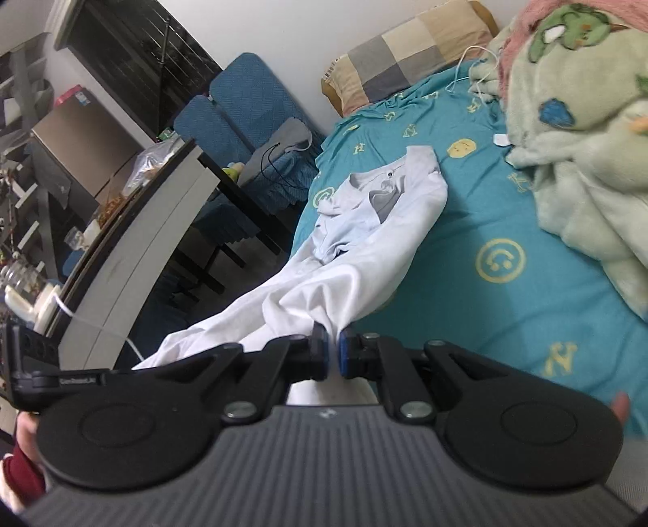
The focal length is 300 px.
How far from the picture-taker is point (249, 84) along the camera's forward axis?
1384 millimetres

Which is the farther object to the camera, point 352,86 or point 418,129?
point 352,86

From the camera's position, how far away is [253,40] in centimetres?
122.5

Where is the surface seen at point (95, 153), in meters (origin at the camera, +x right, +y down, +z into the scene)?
(-1.636, -0.689, 1.556)

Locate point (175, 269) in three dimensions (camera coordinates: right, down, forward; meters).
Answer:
(-1.031, 0.114, 1.840)

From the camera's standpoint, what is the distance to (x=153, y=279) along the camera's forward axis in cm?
75.6

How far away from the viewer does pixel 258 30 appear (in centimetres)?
117.5

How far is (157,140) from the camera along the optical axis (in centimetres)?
188.7

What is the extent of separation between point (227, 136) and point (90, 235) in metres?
0.948

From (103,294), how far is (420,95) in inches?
43.37

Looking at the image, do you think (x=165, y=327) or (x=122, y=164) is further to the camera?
(x=122, y=164)

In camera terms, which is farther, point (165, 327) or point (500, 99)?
point (165, 327)

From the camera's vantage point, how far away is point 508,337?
0.309 metres

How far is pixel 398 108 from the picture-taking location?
2.967 feet

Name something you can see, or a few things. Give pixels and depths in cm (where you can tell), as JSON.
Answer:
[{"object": "white shirt", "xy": [364, 267]}, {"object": "dark table", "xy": [134, 239], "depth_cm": 72.1}]

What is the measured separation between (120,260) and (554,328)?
923 millimetres

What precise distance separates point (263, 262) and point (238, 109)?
0.880 meters

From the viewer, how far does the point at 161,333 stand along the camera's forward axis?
48.51 inches
